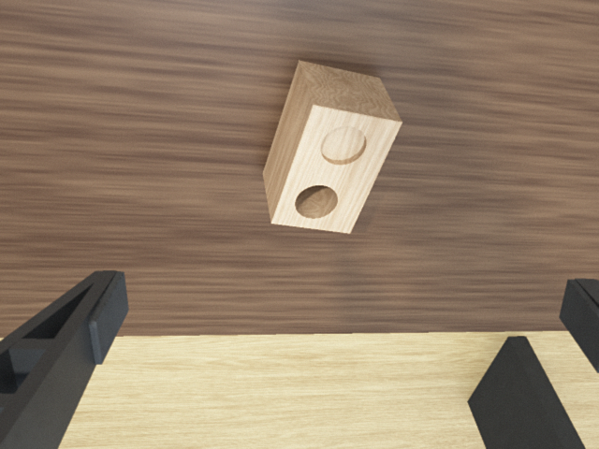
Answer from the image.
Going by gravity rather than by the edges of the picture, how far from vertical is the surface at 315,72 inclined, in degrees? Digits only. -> 0
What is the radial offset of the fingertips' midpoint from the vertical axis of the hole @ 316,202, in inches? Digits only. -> 4.8
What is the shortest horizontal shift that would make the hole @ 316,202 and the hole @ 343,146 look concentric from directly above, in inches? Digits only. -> 1.6
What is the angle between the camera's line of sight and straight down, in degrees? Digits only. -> 43
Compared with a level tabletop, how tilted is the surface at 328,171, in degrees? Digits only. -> 0
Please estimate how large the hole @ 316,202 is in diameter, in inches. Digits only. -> 1.0
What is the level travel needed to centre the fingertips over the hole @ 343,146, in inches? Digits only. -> 3.6
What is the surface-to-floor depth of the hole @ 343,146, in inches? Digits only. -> 0.2
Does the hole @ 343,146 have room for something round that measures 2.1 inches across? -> no
